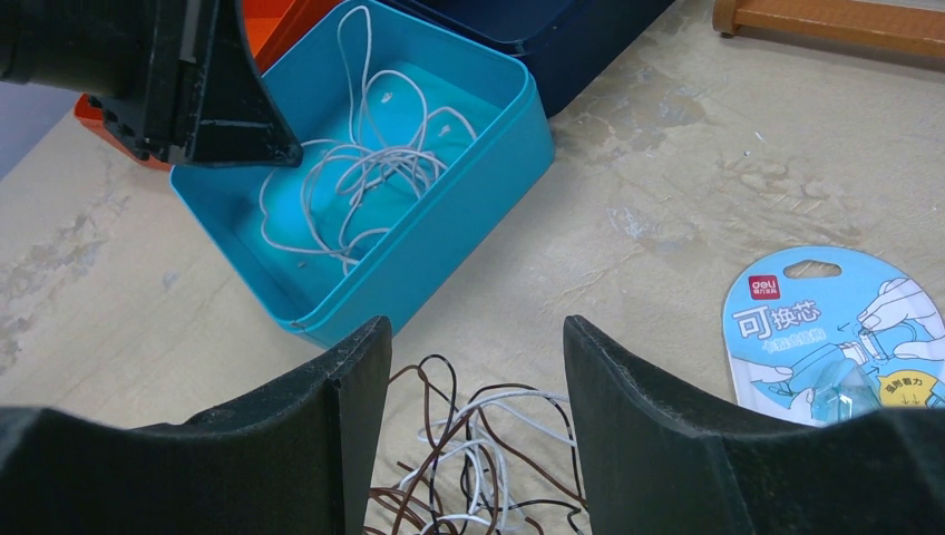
(1) From the teal bin at (408, 273), is the gripper toward the left or right edge of the image?
Solution: Right
(2) Name the horizontal side of the correction-tape pack at (835, 331), as seen in the picture, where the gripper is.
Solution: Left
